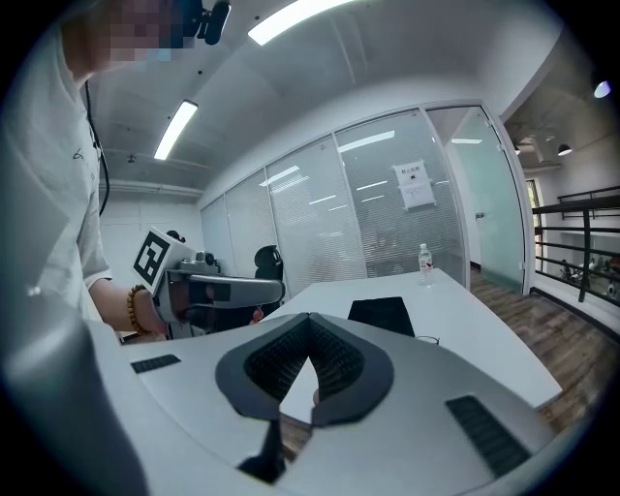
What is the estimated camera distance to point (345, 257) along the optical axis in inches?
63.56

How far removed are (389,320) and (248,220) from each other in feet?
7.428

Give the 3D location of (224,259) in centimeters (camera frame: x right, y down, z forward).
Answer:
(-168.6, 27.2, 262.0)

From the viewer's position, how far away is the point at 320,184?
1.662 meters

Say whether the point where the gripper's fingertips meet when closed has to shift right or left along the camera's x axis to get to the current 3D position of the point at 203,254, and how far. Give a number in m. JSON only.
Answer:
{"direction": "left", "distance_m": 0.141}

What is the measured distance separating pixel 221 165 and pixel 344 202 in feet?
8.546

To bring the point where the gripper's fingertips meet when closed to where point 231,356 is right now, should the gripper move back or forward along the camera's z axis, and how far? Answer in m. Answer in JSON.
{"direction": "back", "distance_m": 0.056}

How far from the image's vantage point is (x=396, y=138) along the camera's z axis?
1.235 meters

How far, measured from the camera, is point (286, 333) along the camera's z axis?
8.1cm

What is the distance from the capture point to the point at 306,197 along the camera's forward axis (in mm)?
1753

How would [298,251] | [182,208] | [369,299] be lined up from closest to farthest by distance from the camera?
[369,299] < [298,251] < [182,208]

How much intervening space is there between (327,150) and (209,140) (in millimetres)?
2418

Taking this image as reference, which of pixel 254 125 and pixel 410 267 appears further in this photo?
pixel 254 125

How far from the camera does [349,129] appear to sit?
1437 millimetres

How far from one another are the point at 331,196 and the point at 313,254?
72.4 cm

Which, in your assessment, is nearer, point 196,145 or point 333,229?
point 333,229

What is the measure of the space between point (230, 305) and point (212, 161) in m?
3.735

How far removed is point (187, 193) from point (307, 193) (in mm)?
2730

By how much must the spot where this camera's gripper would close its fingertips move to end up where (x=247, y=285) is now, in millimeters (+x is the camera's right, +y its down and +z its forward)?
(-58, -12, 34)

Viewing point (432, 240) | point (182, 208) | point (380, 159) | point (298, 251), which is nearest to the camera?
point (432, 240)

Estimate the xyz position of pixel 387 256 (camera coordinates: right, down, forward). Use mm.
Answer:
(809, 115, 1422)

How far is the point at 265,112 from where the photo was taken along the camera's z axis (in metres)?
1.901

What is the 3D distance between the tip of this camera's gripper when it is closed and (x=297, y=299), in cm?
86.6

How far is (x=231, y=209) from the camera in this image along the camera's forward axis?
2.396m

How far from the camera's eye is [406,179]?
1.257 metres

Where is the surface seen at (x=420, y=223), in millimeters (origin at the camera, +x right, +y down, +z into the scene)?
(1100, -219, 1250)
